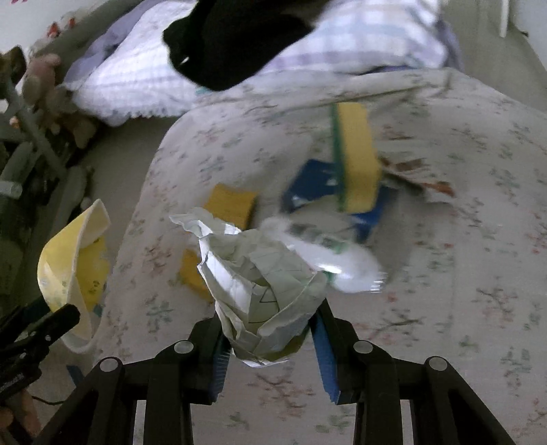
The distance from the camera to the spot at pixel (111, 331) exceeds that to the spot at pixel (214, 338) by 18 cm.
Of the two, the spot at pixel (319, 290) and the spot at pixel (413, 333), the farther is the spot at pixel (413, 333).
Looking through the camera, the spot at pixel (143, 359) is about 22 cm away.
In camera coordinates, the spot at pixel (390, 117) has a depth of 24 cm.
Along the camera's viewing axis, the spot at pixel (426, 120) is 23 cm out.
